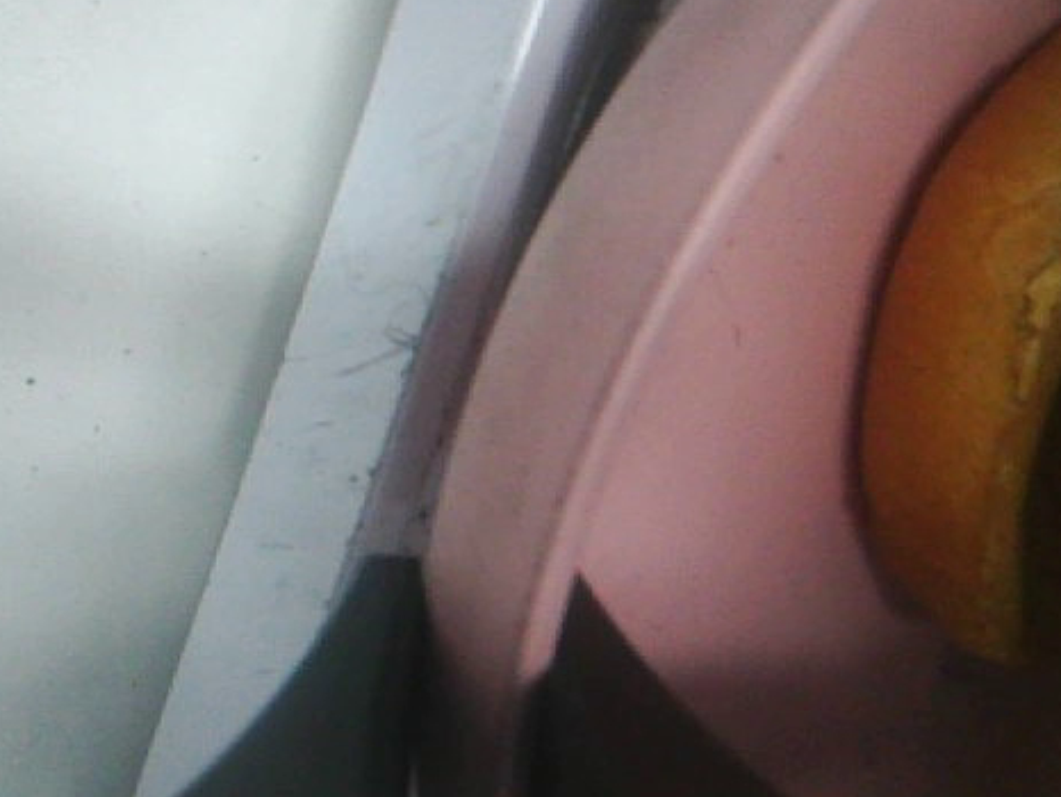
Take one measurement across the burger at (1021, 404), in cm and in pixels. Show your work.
Real span ≈ 6.8 cm
Edge pixels: (1021, 62), (1021, 663)
Span in the image = 663 - 62 = 601 px
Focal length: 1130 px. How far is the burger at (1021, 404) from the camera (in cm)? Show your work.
Distance = focal length × real span / span in the image = 1130 × 6.8 / 601 = 12.8 cm
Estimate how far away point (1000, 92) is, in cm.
12.1
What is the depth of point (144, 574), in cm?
18.5
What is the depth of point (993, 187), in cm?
11.9
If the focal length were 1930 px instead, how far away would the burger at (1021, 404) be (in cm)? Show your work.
Distance = focal length × real span / span in the image = 1930 × 6.8 / 601 = 21.8 cm
